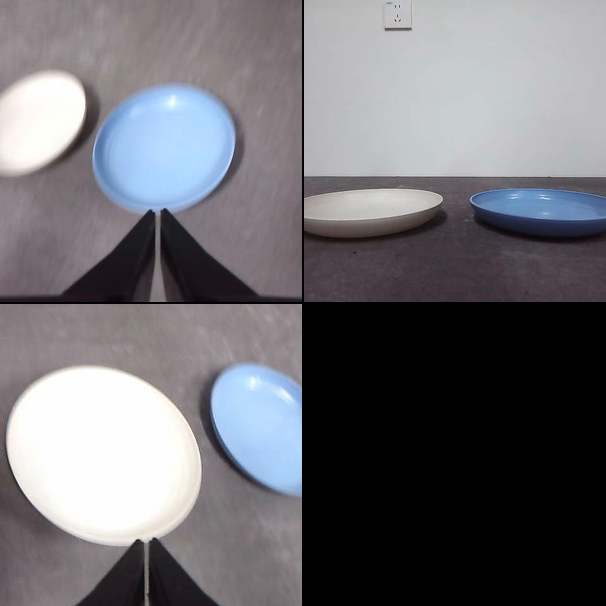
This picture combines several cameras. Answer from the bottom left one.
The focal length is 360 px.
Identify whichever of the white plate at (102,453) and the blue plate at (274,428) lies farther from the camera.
the blue plate
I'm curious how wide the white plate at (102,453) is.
20.4 cm
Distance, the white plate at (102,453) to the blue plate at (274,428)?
25.9 cm
